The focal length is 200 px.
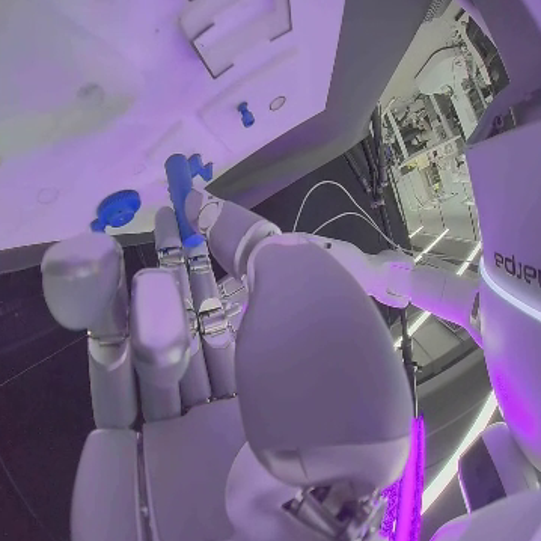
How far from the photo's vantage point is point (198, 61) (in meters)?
0.12

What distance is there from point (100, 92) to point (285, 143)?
1.087 feet

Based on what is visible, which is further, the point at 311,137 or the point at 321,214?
the point at 321,214

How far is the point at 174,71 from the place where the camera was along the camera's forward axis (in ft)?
0.37

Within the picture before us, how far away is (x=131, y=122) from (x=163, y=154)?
6.3 centimetres

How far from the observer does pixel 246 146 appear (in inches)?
11.39

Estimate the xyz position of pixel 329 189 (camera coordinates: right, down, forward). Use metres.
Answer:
(0.224, -0.244, 0.732)

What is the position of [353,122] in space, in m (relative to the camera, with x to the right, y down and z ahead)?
(0.204, -0.281, 0.421)

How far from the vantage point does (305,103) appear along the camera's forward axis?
25.2 cm

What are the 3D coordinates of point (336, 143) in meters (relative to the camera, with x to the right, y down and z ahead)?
(0.193, -0.285, 0.523)

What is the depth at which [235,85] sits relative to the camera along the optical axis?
0.16 meters

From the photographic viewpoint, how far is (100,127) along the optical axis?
0.11 meters

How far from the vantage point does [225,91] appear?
160 mm

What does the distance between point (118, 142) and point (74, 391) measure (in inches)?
28.37

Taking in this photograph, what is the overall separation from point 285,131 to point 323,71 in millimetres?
122

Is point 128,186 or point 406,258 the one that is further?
point 406,258

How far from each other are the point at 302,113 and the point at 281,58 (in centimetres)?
13.5

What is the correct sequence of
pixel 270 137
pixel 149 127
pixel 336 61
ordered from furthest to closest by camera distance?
pixel 270 137, pixel 336 61, pixel 149 127

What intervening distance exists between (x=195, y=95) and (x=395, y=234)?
1541mm

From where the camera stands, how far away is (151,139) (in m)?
0.16

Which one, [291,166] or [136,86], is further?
[291,166]

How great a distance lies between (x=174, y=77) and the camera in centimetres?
11.7

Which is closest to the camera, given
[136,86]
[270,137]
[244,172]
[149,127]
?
[136,86]
